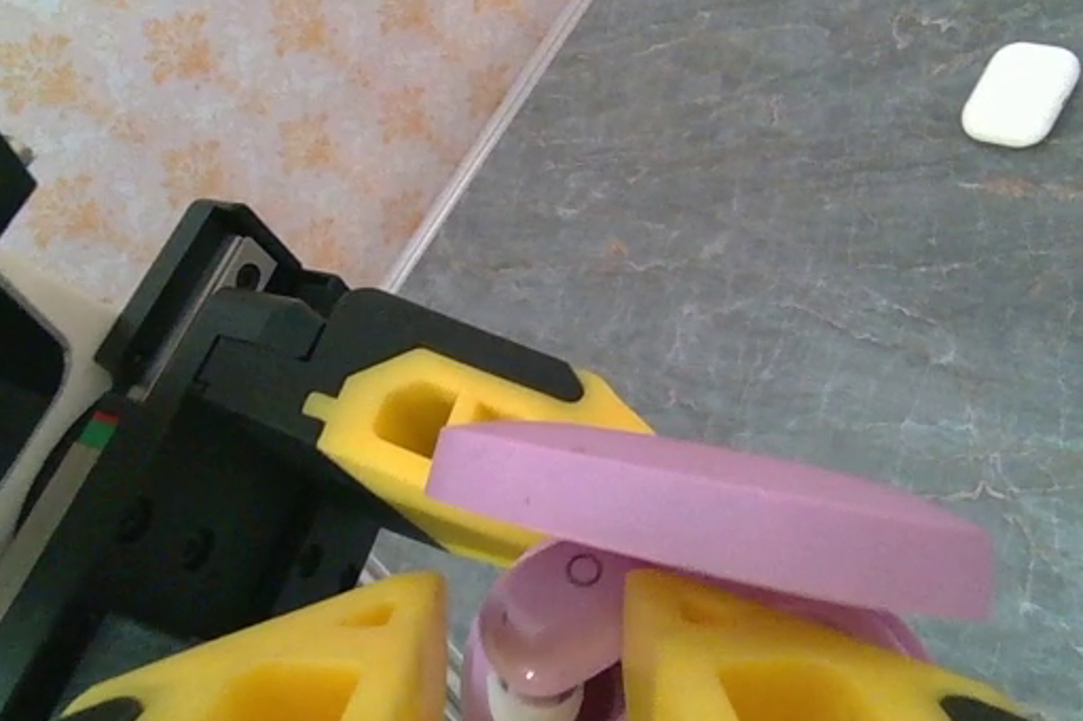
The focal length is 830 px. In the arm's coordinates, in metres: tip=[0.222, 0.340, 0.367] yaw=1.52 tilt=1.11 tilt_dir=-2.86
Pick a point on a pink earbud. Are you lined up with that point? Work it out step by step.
Pink earbud: pixel (557, 633)
Where the gripper would land, going straight down: (549, 612)
Gap right in the image ≈ 0.001 m
Gap up in the image ≈ -0.002 m
Image right, in the arm's axes = (cos(yaw), sin(yaw)) = (cos(1.52), sin(1.52)) = (0.051, 0.999)
Image up, in the arm's axes = (-sin(yaw), cos(yaw)) = (-0.999, 0.051)
Move = gap right × image right + gap up × image up = 0.001 × (0.051, 0.999) + (-0.002) × (-0.999, 0.051) = (0.002, 0.001) m
Target = tip + move = (0.222, 0.340) + (0.002, 0.001) = (0.224, 0.341) m
Length of the move = √(0.002² + 0.001²) = 0.002 m
Lined up (within 0.02 m)? 0.002 < 0.02, so yes
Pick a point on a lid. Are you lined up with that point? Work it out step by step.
Lid: pixel (694, 506)
Where the gripper would land, going straight down: (549, 612)
Gap right in the image ≈ 0.027 m
Gap up in the image ≈ 0.003 m
Image right, in the arm's axes = (cos(yaw), sin(yaw)) = (cos(1.52), sin(1.52)) = (0.051, 0.999)
Image up, in the arm's axes = (-sin(yaw), cos(yaw)) = (-0.999, 0.051)
Move = gap right × image right + gap up × image up = 0.027 × (0.051, 0.999) + 0.003 × (-0.999, 0.051) = (-0.002, 0.027) m
Target = tip + move = (0.222, 0.340) + (-0.002, 0.027) = (0.220, 0.367) m
Length of the move = √((-0.002)² + 0.027²) = 0.027 m
Lined up (within 0.02 m)? 0.027 ≥ 0.02, so no
